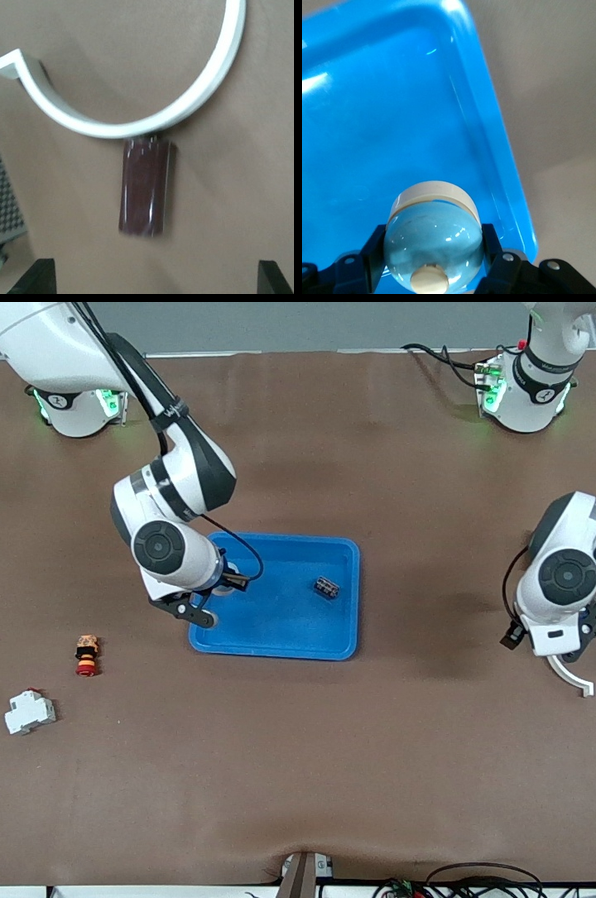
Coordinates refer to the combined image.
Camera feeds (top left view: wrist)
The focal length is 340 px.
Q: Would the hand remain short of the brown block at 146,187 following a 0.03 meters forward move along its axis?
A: Yes.
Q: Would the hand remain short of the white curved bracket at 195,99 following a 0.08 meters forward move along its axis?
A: No.
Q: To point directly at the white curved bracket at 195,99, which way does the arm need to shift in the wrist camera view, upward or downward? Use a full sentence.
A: In the wrist camera image, pointing straight at the white curved bracket at 195,99 requires the gripper to move up.
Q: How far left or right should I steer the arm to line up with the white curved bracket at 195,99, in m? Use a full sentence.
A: The lateral offset of the white curved bracket at 195,99 from the gripper fingertips is 0.020 meters right.
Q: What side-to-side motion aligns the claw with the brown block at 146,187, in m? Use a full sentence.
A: The left/right gap between the gripper fingers and the brown block at 146,187 measures 0.010 meters left.
